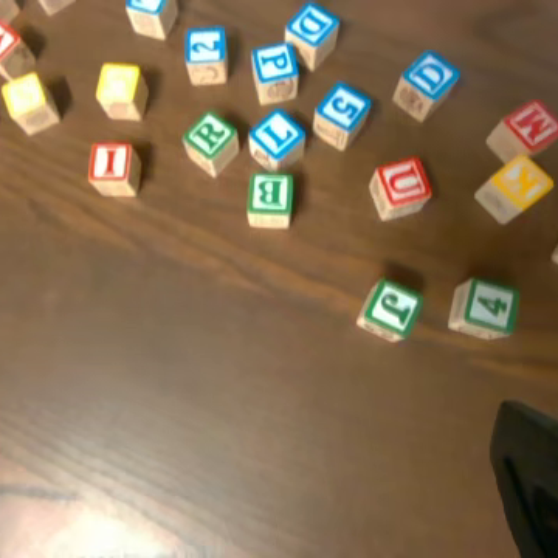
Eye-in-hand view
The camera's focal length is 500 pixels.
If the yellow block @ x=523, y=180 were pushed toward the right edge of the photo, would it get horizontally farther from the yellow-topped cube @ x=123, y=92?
Yes
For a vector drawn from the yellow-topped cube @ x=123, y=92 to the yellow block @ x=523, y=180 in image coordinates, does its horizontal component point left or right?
Right
